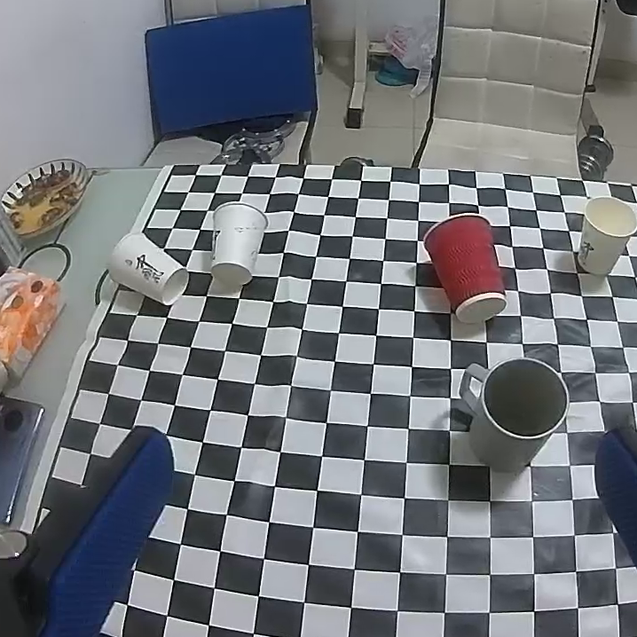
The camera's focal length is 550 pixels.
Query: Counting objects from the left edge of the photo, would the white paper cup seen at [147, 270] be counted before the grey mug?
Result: Yes.
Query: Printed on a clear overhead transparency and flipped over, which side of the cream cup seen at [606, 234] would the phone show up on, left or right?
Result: Right.
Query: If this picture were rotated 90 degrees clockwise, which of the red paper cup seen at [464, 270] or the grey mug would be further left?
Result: The grey mug.
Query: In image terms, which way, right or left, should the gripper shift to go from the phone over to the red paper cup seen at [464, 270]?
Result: Right.
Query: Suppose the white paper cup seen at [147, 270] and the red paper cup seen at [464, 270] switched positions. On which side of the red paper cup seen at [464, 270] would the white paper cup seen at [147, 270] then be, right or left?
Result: Right.
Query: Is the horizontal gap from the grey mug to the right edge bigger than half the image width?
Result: No.
